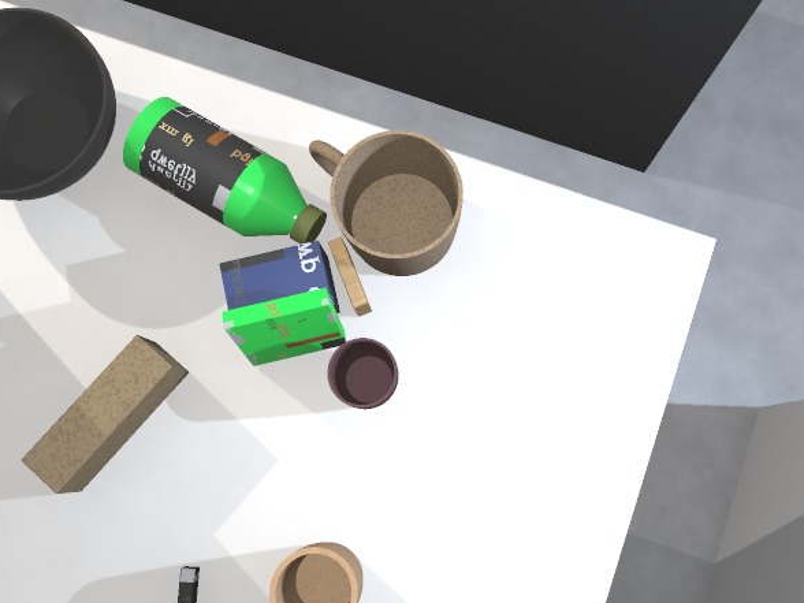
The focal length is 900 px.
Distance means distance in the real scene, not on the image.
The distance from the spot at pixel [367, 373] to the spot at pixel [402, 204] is 0.135 metres.
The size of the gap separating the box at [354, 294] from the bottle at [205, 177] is 0.014 metres.
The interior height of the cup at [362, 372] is 0.056 metres.
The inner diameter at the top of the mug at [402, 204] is 0.087 metres.
